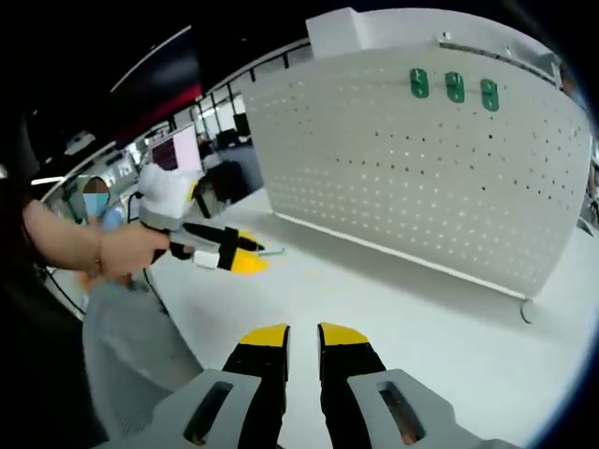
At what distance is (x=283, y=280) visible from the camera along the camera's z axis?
0.370m

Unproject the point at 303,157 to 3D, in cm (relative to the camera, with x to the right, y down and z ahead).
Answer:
(0.2, -15.4, 39.1)

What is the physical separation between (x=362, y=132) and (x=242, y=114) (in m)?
2.916

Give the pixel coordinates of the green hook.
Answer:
(273,251)

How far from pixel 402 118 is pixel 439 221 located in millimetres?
173

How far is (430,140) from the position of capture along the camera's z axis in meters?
0.217

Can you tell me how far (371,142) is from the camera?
0.282 metres

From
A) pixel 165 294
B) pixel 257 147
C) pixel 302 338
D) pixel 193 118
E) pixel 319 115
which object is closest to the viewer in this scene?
pixel 302 338

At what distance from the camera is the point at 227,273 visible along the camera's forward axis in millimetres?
408

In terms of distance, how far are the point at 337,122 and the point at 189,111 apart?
6.314 meters

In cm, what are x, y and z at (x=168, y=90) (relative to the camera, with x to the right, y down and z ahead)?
(-49.2, -52.1, 46.0)

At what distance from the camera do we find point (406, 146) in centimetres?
24.7

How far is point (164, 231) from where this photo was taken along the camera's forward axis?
0.196 metres

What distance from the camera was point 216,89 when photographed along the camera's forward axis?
4184 mm

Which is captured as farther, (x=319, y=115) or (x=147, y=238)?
(x=319, y=115)

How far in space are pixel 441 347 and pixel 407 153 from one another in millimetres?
293

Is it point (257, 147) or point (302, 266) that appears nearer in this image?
point (302, 266)

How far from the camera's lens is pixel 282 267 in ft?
1.304

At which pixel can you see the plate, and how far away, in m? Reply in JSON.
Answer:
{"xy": [421, 178], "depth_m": 0.258}
